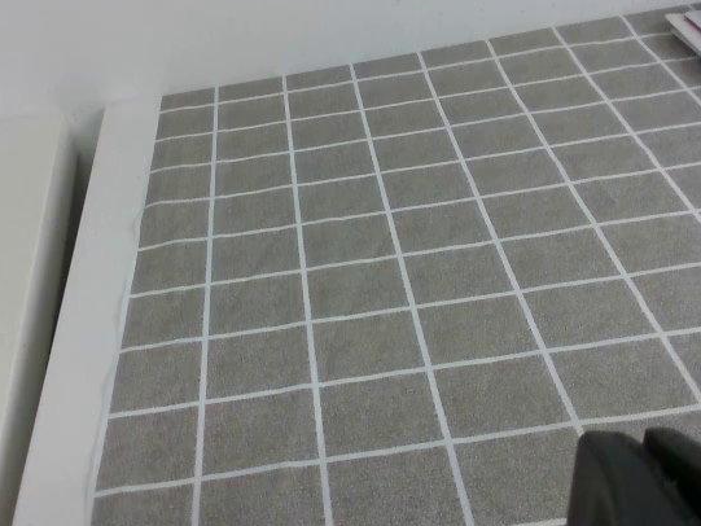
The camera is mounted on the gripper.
the point at 29,513 depth (m): 0.318
the point at 700,147 depth (m): 0.460
the point at 542,448 depth (m): 0.309
the point at 99,364 depth (m): 0.379
